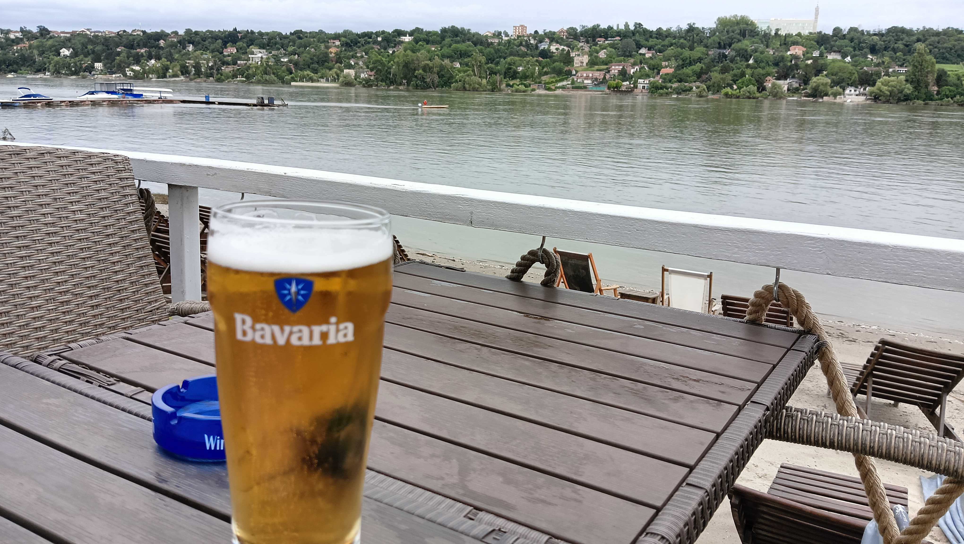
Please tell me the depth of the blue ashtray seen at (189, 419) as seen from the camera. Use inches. 25.2 inches
